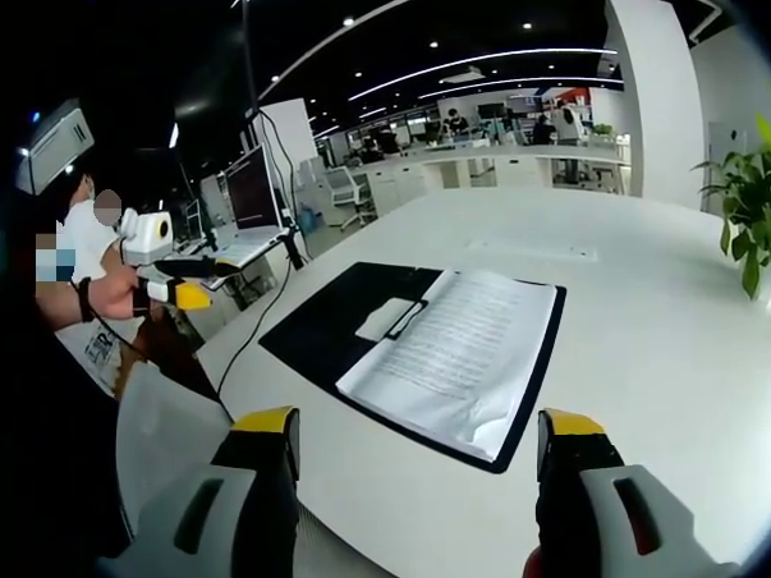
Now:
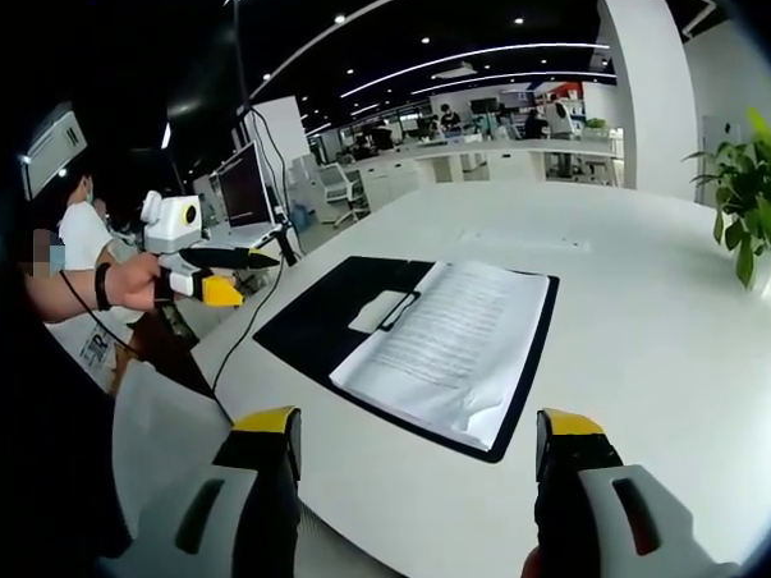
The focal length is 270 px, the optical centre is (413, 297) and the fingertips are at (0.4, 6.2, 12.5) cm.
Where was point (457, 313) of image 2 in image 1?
[464, 324]
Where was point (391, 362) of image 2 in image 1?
[398, 372]
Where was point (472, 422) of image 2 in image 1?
[478, 434]
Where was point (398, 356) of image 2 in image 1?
[405, 365]
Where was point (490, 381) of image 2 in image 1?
[497, 392]
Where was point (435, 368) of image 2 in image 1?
[442, 379]
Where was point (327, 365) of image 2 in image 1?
[334, 372]
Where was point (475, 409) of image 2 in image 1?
[481, 421]
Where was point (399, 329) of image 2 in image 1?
[406, 338]
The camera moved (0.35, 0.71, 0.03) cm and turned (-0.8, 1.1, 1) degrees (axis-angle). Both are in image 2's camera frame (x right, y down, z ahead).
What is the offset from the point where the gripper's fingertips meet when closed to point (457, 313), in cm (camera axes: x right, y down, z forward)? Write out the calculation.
Match in image 1: (464, 324)
Lens distortion: small
Corrected for the turn = (464, 324) rotated by (0.8, -1.1, -1) degrees = (459, 319)
Disparity in y = 319 - 313 = 6 px, too small to triangulate
Depth: about 37.3 cm
Right of the camera = (x - centre x) * depth / focal length = (457 - 413) * 37.3 / 270 = 6.1 cm
Down from the camera = (y - centre y) * depth / focal length = (313 - 297) * 37.3 / 270 = 2.2 cm
Offset = (right, down, depth) - fingertips = (6.1, 2.2, 37.3) - (0.4, 6.2, 12.5) = (5.7, -4.0, 24.8) cm
Between the fingers? no
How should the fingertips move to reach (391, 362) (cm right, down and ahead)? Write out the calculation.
Match in image 1: (398, 372)
Lens distortion: small
Corrected for the turn = (398, 372) rotated by (0.8, -1.1, -1) degrees = (394, 368)
Disparity in y = 368 - 362 = 6 px, too small to triangulate
Depth: about 32.5 cm
Right of the camera: about -2.6 cm
Down from the camera: about 8.0 cm
Offset = (right, down, depth) - fingertips = (-2.6, 8.0, 32.5) - (0.4, 6.2, 12.5) = (-3.0, 1.8, 20.0) cm
Between the fingers? no
